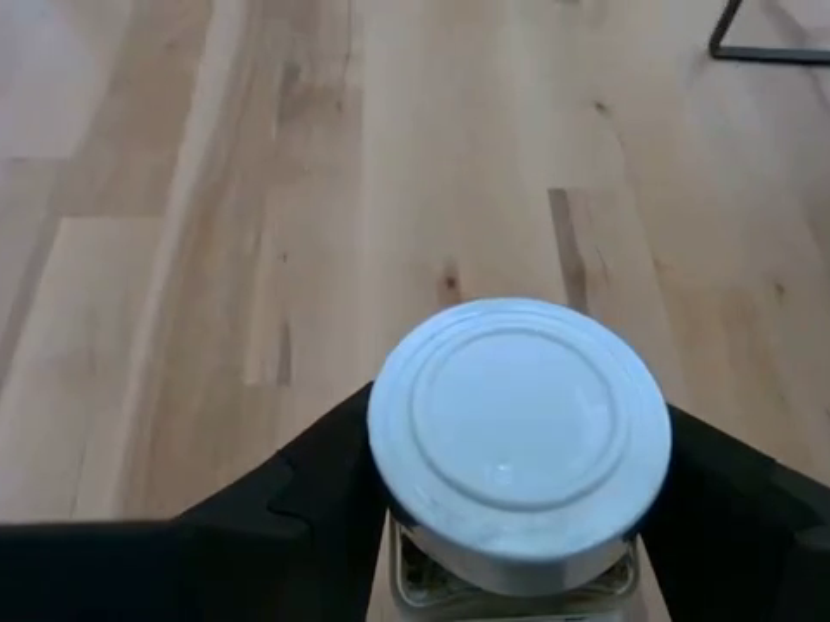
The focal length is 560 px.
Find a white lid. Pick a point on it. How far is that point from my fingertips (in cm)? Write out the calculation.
Where the fingertips would meet: at (511, 411), depth ≈ 10.9 cm
White lid: at (517, 420), depth ≈ 8.0 cm
Forward = object depth − fingertip depth = 8.0 − 10.9 = -2.9 cm
Right of the fingertips ≈ -0.2 cm
Down from the fingertips ≈ -0.4 cm
Distance = √(forward² + right² + down²) = √((-2.9)² + (-0.2)² + (-0.4)²) = 2.9 cm
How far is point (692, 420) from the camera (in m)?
0.091
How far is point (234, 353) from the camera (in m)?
0.223
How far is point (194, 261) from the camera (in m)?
0.242
